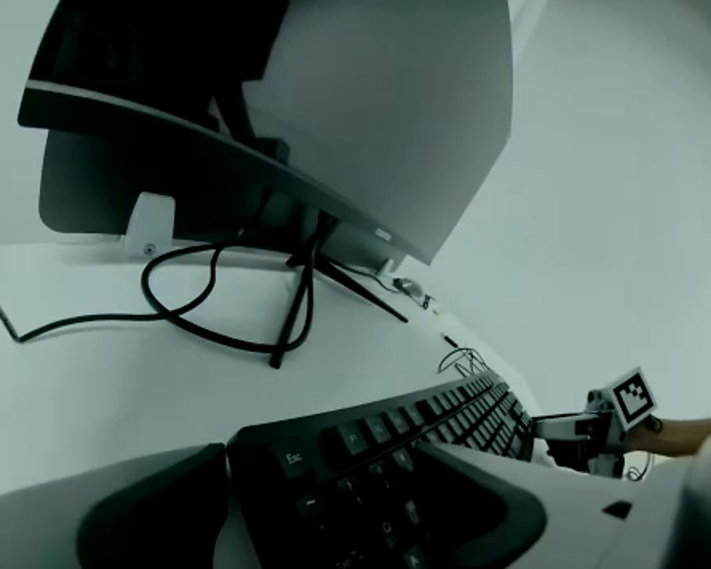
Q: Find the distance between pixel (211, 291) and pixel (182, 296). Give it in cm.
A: 2.9 cm
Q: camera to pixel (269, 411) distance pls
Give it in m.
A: 0.124 m
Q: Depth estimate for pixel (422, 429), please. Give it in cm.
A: 13.2 cm
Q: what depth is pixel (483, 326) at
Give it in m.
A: 0.884 m
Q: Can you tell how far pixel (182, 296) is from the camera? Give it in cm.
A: 16.2 cm
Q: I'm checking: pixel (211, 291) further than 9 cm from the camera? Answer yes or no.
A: yes
